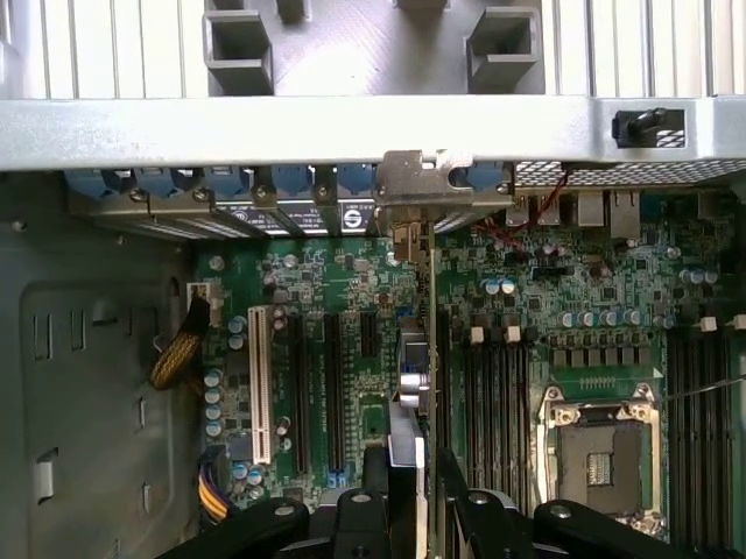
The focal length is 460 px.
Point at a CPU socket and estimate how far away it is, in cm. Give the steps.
Position in the image: (598, 460)
Edge pixels: (536, 459), (660, 459)
Size in pixels = 660 - 536 = 124 px
True size: about 7.8 cm
Depth = focal length * true size / size in pixels = 460 * 7.8 / 124 = 28.9 cm
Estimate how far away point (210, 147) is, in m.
0.11
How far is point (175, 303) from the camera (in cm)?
24.4
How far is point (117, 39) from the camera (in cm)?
28.0
